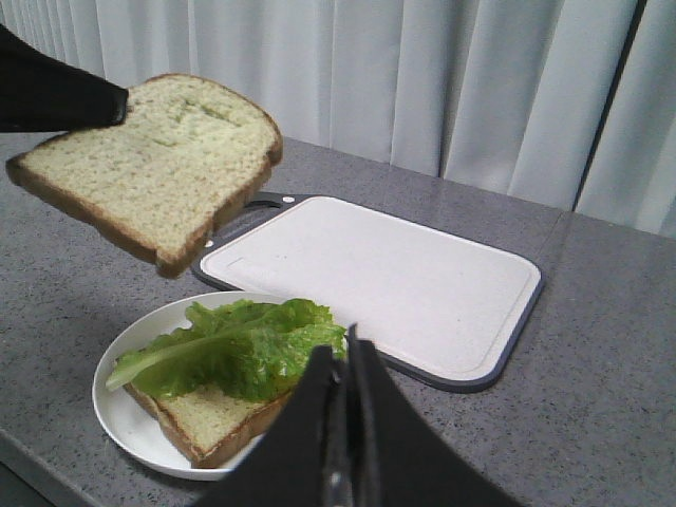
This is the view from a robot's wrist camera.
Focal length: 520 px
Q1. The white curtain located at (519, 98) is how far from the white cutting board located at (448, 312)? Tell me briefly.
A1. 14.9 inches or so.

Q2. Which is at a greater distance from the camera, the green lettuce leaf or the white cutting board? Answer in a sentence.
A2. I think the white cutting board.

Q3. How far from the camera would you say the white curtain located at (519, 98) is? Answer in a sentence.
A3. It's 28.2 inches away.

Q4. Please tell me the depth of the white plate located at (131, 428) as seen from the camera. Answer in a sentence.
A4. The white plate located at (131, 428) sits about 13.7 inches away.

